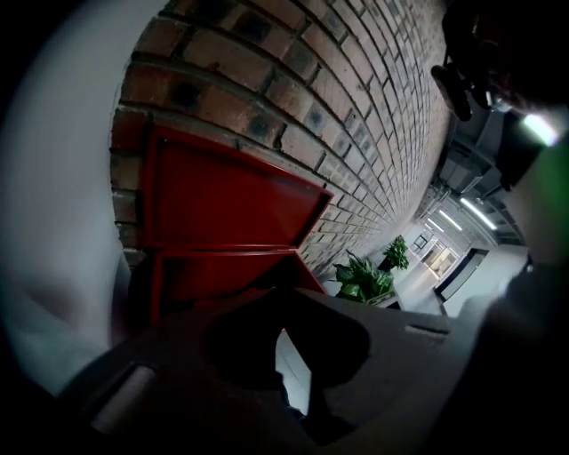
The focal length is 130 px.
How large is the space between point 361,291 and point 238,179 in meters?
0.753

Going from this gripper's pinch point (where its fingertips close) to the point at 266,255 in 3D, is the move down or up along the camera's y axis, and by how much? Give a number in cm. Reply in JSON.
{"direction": "down", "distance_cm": 2.8}

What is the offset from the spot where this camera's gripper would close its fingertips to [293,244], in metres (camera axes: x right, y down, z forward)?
(0.021, 0.011, 0.288)

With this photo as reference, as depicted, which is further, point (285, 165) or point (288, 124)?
point (285, 165)

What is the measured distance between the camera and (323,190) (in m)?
0.293

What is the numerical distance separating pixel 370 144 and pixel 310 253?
492mm

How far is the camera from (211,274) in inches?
11.08

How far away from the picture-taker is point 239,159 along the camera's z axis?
0.180 m

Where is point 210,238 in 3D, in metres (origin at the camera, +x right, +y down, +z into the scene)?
(-0.144, 0.029, 0.241)

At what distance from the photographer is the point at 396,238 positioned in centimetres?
398.5

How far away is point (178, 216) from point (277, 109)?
0.231 meters

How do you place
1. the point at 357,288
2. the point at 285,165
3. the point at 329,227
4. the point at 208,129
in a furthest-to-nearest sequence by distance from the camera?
the point at 357,288 > the point at 329,227 > the point at 285,165 > the point at 208,129

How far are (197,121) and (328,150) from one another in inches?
10.14

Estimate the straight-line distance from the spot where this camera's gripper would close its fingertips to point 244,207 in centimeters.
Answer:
17.4

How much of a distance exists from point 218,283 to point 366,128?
572mm

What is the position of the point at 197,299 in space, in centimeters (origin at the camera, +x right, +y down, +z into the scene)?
(-24.2, 21.2, 30.8)

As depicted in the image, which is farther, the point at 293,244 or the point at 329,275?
the point at 329,275

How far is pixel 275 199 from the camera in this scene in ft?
0.865

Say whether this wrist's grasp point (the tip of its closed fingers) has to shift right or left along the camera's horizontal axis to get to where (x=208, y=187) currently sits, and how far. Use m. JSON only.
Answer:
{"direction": "left", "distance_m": 0.124}

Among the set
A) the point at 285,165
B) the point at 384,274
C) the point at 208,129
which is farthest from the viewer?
the point at 384,274

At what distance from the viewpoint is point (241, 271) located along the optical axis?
0.334 m

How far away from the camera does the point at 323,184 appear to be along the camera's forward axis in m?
0.343

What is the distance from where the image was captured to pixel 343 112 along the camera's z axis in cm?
22.2

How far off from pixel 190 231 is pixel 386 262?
9.681 feet

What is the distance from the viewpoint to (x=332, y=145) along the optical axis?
0.879 feet

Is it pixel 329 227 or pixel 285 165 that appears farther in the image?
pixel 329 227

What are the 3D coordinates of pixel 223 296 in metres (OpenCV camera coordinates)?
(-0.187, 0.226, 0.364)
